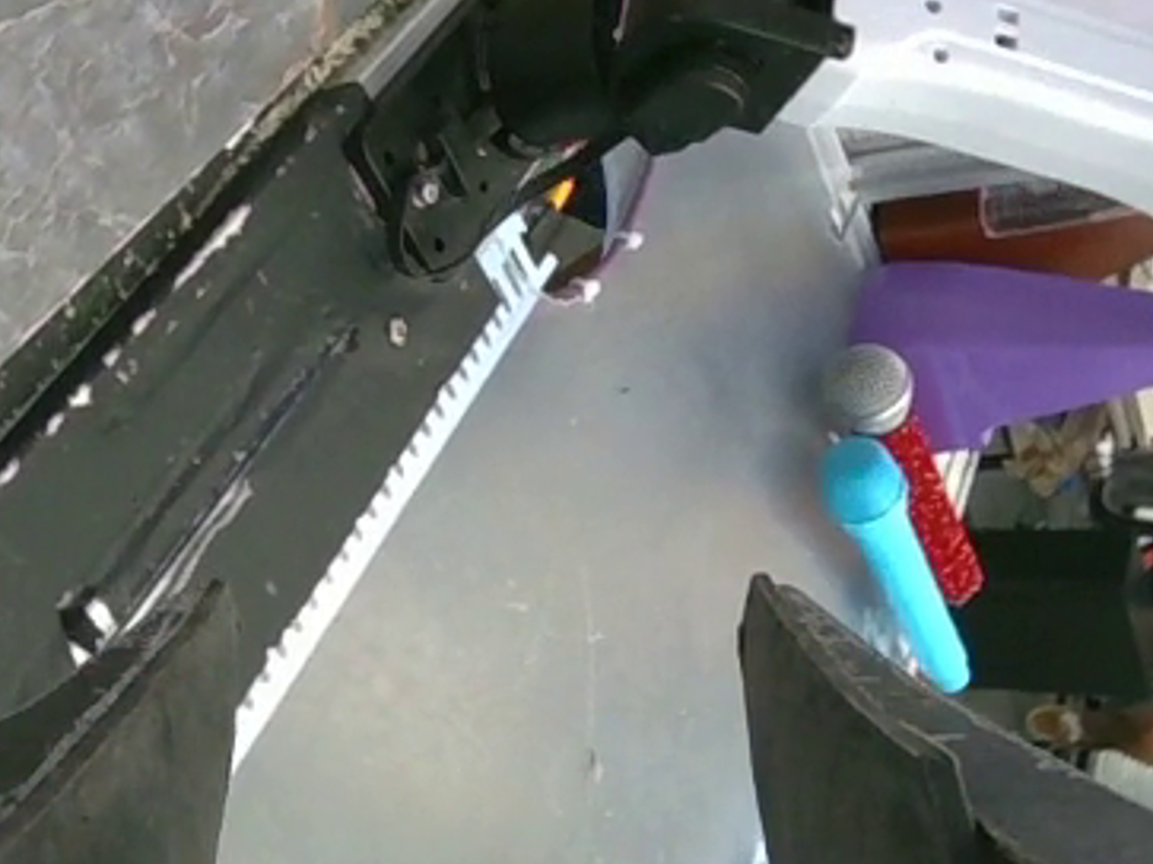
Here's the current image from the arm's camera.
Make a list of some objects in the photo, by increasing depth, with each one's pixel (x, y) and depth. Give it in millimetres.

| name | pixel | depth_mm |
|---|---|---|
| blue microphone | [865, 487] | 789 |
| red microphone | [868, 392] | 803 |

